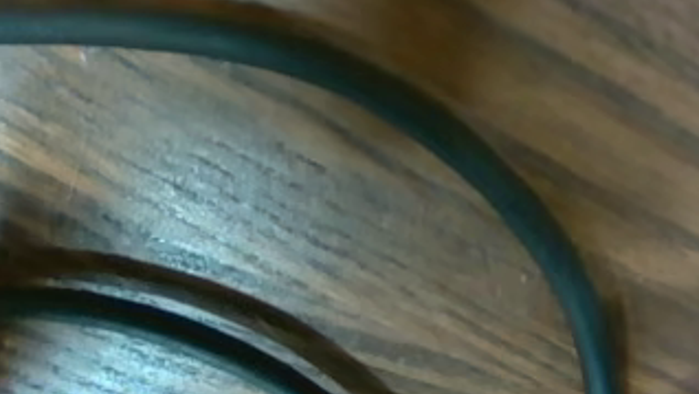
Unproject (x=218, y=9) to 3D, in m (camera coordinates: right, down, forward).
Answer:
(-0.013, -0.018, 0.068)

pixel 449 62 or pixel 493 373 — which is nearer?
pixel 449 62

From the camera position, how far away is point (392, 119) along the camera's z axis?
0.073 metres

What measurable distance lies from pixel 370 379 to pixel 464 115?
0.124ft

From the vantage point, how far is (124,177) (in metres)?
0.077

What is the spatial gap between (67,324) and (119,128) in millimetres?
29

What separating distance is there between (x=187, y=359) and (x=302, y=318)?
0.017m

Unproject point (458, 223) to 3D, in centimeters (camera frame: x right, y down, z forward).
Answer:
(1.2, 0.3, 8.0)

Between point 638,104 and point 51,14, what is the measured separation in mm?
58

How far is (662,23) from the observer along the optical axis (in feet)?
0.227

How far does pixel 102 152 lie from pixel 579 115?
50 mm

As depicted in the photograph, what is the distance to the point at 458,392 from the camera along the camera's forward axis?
9.3 centimetres

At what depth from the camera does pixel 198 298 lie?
86mm

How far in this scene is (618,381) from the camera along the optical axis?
0.091m

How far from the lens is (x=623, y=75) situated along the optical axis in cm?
7.2

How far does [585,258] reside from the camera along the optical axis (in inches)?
3.24

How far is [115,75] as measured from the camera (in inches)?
2.81

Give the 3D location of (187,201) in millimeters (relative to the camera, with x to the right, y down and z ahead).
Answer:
(-18, 0, 79)

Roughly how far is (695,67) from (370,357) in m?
0.048

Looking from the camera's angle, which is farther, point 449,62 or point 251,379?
point 251,379
